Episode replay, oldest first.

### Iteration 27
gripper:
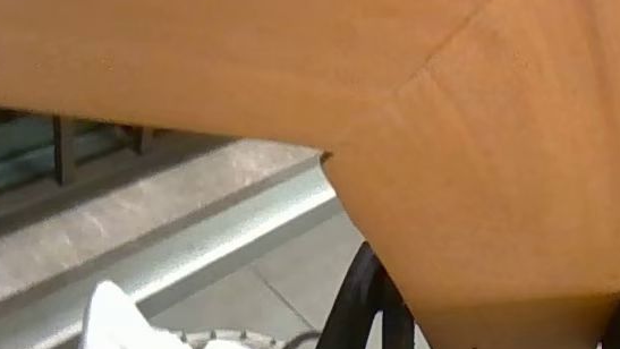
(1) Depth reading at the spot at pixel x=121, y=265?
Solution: Maybe 1.26 m.

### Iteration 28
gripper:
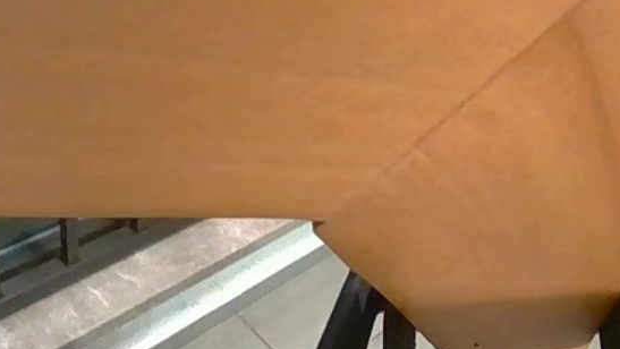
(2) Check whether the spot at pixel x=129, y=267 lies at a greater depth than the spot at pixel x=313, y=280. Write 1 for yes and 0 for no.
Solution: 0
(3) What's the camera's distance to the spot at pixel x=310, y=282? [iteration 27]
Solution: 1.54 m or so.
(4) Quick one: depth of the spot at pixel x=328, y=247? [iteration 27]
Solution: About 1.62 m from the camera.
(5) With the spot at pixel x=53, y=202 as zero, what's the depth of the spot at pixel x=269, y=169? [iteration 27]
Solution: The gap is 0.21 m.
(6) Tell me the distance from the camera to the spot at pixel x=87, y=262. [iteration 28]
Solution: About 1.31 m.
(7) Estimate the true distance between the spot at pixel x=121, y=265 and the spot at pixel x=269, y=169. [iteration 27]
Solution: 0.30 m
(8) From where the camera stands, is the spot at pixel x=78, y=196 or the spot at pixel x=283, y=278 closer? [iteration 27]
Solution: It's the spot at pixel x=78, y=196.
